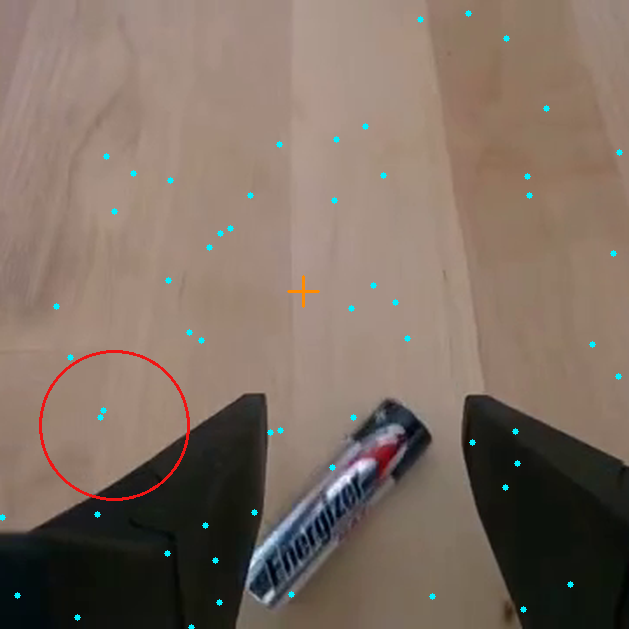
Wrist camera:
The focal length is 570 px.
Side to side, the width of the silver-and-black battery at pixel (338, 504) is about 12 mm.
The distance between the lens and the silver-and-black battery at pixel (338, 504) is 119 mm.
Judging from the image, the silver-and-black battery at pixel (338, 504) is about 50 mm long.
